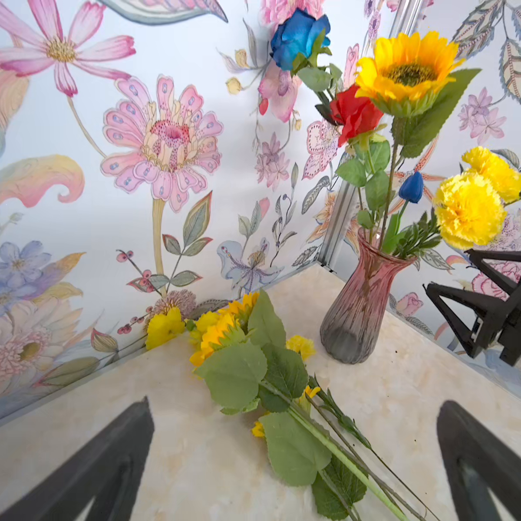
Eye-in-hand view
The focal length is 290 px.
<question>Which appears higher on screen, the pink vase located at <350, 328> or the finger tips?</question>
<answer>the pink vase located at <350, 328></answer>
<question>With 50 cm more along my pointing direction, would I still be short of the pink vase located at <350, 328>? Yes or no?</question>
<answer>no</answer>
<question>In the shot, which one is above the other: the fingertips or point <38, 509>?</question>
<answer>the fingertips</answer>
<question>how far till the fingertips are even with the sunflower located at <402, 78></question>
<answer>23.4 cm</answer>
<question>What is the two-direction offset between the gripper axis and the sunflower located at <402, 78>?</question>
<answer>9.4 cm right, 10.1 cm up</answer>
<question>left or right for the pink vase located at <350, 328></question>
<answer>right</answer>
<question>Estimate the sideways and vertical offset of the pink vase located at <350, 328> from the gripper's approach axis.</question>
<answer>9.3 cm right, 24.4 cm down</answer>
